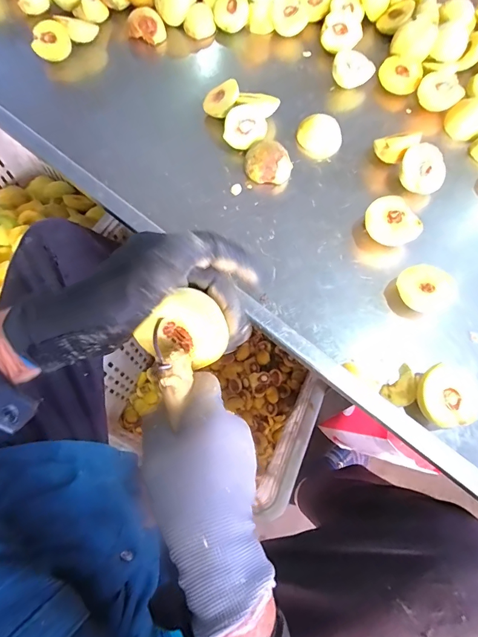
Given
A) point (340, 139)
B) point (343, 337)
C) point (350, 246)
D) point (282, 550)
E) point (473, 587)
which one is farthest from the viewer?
point (340, 139)

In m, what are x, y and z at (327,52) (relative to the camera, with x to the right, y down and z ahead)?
(0.152, -0.455, 0.635)

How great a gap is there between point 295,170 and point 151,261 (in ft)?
1.392

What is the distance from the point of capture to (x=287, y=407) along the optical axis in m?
0.759

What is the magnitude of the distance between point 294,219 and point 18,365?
0.396 meters

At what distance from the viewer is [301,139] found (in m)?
0.572

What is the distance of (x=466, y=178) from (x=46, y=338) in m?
0.610

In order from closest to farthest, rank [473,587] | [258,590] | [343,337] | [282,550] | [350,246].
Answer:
1. [258,590]
2. [473,587]
3. [282,550]
4. [343,337]
5. [350,246]

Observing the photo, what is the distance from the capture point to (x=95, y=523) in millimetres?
346

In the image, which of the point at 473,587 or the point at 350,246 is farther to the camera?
the point at 350,246

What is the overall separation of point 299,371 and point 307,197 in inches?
13.99

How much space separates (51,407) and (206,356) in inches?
10.08

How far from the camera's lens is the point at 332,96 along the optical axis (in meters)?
0.623

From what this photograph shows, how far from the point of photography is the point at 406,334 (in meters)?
0.463

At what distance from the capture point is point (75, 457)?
0.404 meters

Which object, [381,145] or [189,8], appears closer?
[381,145]

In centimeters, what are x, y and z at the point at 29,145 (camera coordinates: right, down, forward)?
(-29.2, -24.1, 51.8)

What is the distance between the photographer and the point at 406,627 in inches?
11.86

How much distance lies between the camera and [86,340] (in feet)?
0.758

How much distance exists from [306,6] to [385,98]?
8.98 inches

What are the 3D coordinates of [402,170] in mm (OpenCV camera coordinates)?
(230, -209, 524)

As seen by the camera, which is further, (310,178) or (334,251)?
(310,178)

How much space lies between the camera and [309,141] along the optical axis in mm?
571
